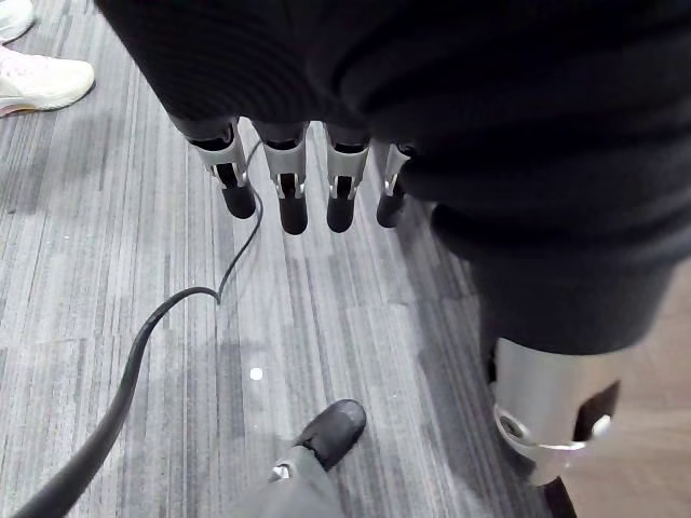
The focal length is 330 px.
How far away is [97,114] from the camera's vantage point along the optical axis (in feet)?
2.448

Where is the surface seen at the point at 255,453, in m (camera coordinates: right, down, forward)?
(-0.158, 0.295, 0.523)

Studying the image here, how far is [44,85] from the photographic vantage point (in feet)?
2.292

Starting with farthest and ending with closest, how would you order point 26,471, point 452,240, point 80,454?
point 26,471 > point 80,454 > point 452,240

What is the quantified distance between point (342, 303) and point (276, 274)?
14.1 cm

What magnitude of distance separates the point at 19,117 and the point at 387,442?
1.036 metres

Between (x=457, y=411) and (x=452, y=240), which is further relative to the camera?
(x=457, y=411)

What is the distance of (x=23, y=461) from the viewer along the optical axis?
18.99 inches

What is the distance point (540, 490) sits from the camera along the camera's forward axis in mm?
524

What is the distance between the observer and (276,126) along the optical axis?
112mm

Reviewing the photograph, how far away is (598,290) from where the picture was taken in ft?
0.169

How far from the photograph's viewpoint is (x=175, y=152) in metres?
0.727

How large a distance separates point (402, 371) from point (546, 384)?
0.542 metres

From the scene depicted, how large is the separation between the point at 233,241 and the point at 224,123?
0.582 metres

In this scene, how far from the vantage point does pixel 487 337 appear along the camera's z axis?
7.2 centimetres

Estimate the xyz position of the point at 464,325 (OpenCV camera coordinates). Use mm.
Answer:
(214, 109, 630)

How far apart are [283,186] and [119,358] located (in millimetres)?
565

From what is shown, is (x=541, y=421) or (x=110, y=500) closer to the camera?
(x=541, y=421)

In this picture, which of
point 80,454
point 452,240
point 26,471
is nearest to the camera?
point 452,240

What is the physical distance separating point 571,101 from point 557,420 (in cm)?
6.6

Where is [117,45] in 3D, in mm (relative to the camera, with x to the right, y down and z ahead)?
(-618, -583, 847)

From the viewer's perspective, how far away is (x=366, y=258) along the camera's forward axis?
669 mm
